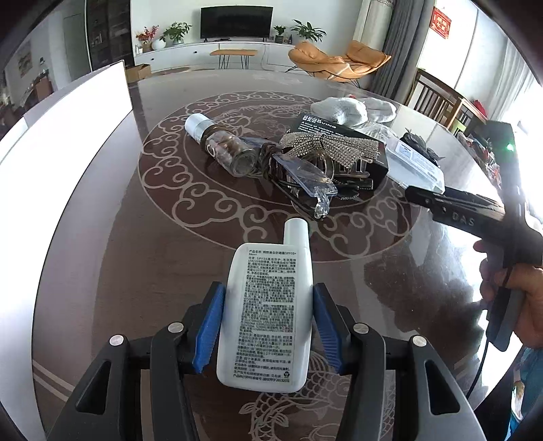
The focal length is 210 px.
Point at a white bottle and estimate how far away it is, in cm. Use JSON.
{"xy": [268, 312], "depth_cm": 9.9}
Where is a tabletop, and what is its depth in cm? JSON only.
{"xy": [170, 237], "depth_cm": 15.0}
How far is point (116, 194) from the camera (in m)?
0.169
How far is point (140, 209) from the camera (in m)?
0.161
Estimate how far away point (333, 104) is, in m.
0.216
